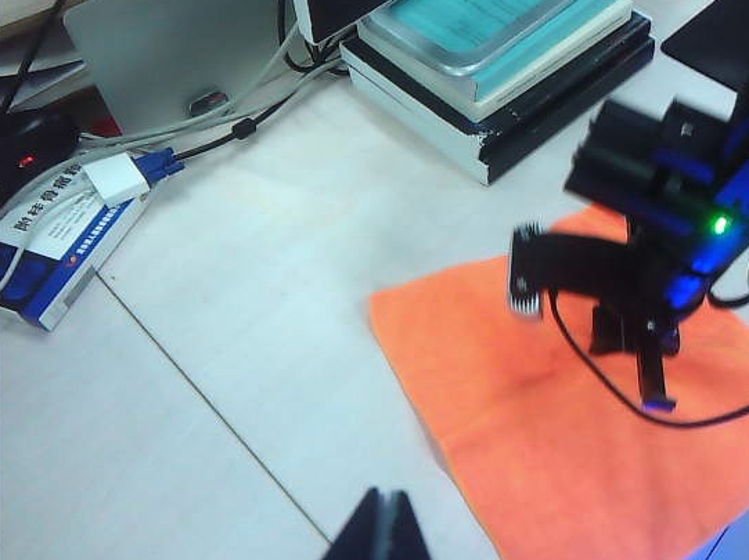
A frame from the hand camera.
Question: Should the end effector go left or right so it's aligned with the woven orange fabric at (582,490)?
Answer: Right.

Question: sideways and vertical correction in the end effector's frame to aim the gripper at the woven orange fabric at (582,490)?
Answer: Right: 10.5 cm, down: 30.0 cm.

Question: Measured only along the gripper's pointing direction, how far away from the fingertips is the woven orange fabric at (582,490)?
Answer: 25.6 cm.

